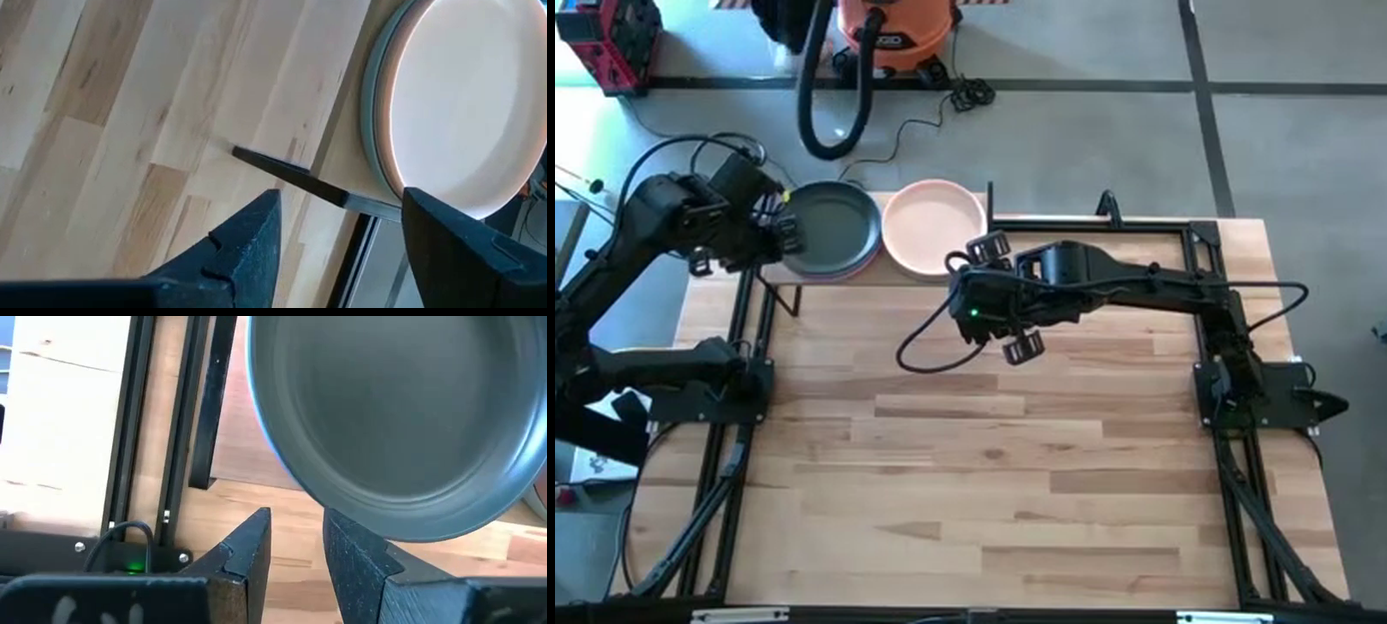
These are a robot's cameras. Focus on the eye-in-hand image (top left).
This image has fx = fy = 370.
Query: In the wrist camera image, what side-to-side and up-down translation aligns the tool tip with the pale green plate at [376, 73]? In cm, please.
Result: Right 3.1 cm; up 1.4 cm.
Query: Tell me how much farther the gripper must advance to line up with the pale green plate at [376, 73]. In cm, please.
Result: Roughly 14.4 cm.
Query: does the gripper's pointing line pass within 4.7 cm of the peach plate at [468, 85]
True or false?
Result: False.
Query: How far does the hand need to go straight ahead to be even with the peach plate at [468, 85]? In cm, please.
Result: Roughly 19.4 cm.
